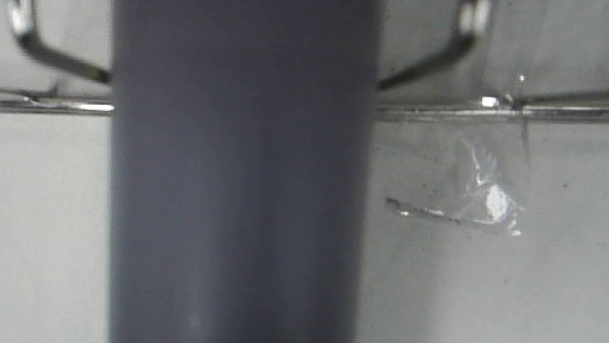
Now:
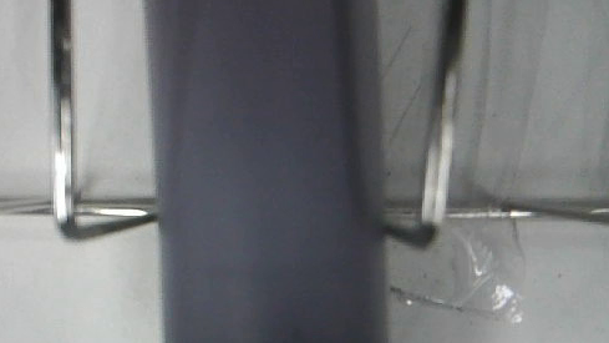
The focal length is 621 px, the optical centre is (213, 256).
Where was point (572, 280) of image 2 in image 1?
[579, 190]
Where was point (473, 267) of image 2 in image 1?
[476, 176]
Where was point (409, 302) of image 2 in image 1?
[405, 213]
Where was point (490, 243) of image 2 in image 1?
[495, 149]
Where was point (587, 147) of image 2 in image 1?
[607, 43]
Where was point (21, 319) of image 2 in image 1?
out of view
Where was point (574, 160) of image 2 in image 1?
[592, 57]
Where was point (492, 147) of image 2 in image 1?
[504, 42]
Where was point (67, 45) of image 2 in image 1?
out of view
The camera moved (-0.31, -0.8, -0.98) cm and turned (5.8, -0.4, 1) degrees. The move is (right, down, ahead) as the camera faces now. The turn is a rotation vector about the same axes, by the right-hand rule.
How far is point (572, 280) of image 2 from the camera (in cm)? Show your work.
Match in image 1: (579, 190)
Lens distortion: small
Corrected for the turn = (579, 190) rotated by (-5.8, 0.4, -1) degrees = (582, 247)
Shift in y = 247 - 280 = -33 px
Pixels from centre = 247 - 256 = -9 px
Depth = (focal length × move down - pixels from centre × move ahead) / shift = (621 × (-0.8) - (-9) × (-0.98)) / (-33) = (-496.8 - 8.82) / (-33) = -505.62 / (-33) = 15.3 cm
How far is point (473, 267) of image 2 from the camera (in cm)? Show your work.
Match in image 1: (476, 176)
Lens distortion: small
Corrected for the turn = (476, 176) rotated by (-5.8, 0.4, -1) degrees = (478, 235)
Shift in y = 235 - 267 = -32 px
Pixels from centre = 235 - 256 = -21 px
Depth = (focal length × move down - pixels from centre × move ahead) / shift = (621 × (-0.8) - (-21) × (-0.98)) / (-32) = (-496.8 - 20.58) / (-32) = -517.38 / (-32) = 16.2 cm
